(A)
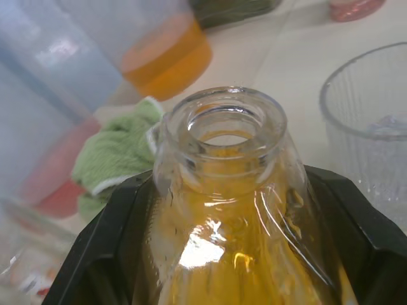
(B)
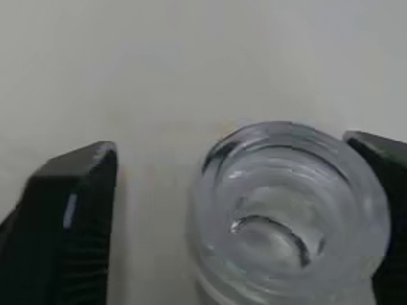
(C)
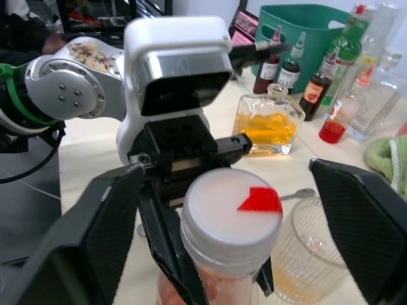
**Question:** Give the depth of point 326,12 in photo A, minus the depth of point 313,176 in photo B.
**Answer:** 27.6 cm.

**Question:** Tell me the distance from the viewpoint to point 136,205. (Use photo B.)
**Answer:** 10.5 cm.

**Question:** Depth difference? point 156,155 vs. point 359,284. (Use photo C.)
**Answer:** 5.6 cm.

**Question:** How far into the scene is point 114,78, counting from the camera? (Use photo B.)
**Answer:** 12.6 cm.

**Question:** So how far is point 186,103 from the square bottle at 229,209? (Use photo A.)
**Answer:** 3.8 cm.

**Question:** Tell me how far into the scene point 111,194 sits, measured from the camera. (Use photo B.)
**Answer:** 10.3 cm.

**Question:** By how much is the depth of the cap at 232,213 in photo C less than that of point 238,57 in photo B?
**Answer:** 4.4 cm.

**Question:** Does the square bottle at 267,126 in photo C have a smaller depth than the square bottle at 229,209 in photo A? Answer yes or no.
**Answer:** No.

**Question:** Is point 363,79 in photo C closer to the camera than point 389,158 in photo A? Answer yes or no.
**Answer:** No.

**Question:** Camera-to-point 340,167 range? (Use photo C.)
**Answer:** 8.5 cm.

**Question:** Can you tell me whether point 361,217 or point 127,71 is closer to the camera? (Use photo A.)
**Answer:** Point 361,217.

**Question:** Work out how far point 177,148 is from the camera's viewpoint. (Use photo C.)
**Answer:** 13.4 cm.

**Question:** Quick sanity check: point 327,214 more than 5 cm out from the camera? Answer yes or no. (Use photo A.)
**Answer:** Yes.

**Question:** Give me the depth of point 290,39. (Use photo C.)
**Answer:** 49.1 cm.

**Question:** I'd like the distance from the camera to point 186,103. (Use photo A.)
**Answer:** 8.6 cm.

